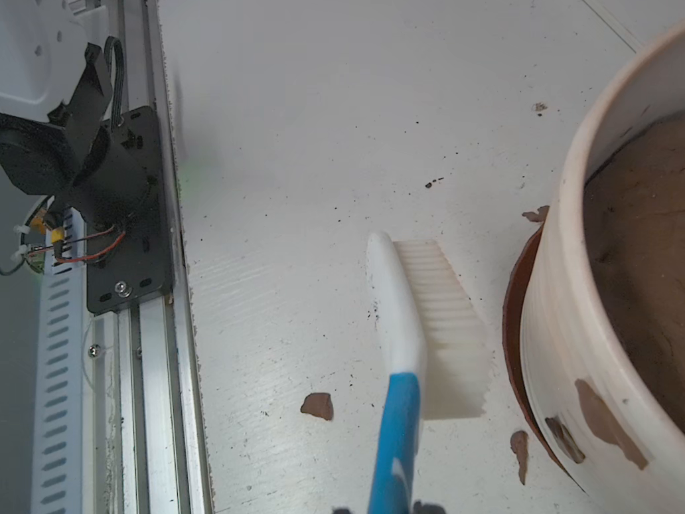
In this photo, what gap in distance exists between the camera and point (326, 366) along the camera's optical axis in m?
0.313

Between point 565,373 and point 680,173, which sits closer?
point 565,373

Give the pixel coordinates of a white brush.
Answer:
(415,327)

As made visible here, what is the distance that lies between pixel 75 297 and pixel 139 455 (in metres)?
0.137

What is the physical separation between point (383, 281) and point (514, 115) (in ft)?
0.955

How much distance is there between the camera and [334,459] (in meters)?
0.288

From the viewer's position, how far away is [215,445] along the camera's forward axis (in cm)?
30.6

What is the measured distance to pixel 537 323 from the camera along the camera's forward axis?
0.581 ft

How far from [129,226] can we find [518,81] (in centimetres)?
34.9

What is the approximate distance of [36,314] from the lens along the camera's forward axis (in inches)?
14.59

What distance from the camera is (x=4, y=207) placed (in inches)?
16.68

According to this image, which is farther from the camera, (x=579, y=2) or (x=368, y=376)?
(x=579, y=2)

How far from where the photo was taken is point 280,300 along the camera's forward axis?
339 millimetres

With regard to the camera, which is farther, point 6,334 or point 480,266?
point 6,334

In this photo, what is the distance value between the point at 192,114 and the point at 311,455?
31.2 cm

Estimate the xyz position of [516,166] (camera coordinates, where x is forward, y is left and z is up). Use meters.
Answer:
(0.348, -0.137, 0.066)

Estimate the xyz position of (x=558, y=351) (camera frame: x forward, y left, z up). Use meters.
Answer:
(0.157, -0.077, -0.031)

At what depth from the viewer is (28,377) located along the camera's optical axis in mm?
349
